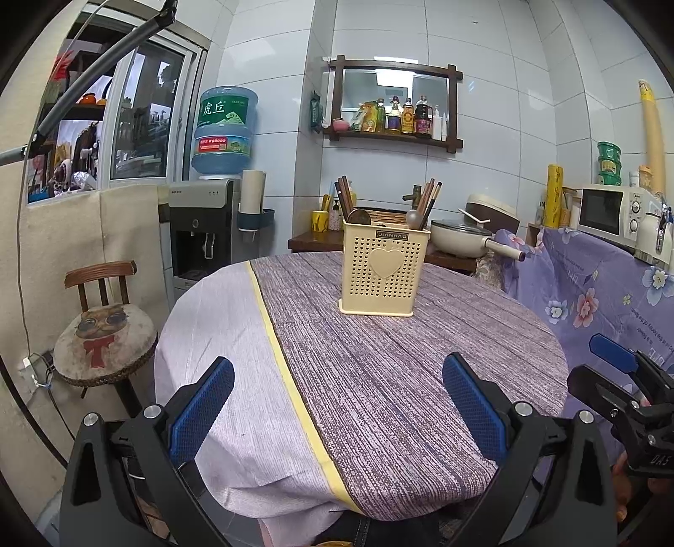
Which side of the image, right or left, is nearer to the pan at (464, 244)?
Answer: Right
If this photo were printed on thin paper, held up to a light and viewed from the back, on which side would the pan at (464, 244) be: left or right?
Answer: Left
